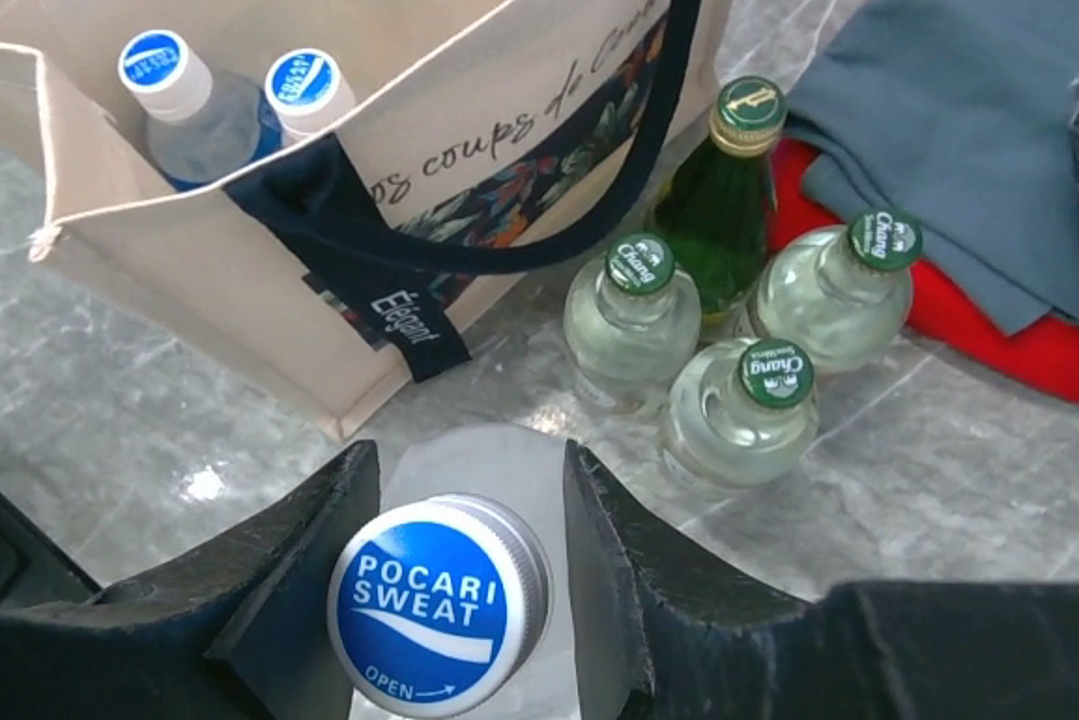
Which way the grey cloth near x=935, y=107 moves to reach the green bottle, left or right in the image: left.
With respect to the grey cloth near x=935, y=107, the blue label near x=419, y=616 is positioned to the left in the frame.
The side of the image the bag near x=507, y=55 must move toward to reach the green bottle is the right.
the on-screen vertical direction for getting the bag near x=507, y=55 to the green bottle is down
